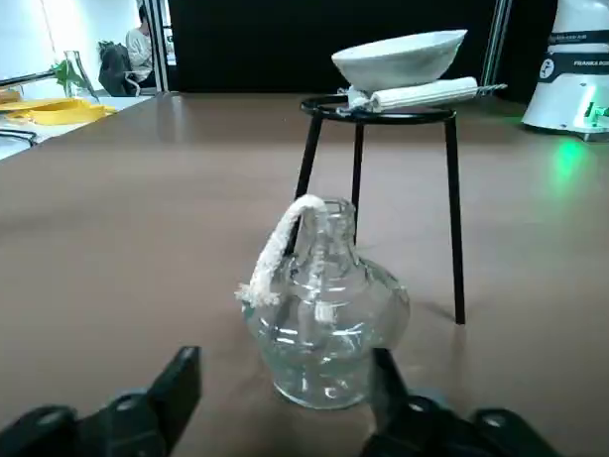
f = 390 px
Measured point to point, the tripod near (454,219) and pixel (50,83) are 1.23 m apart.
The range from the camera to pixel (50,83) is 1.07 m.
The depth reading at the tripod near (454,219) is 0.21 m.
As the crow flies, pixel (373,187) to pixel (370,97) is 0.28 m.
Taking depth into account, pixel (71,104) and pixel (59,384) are 0.99 m apart.
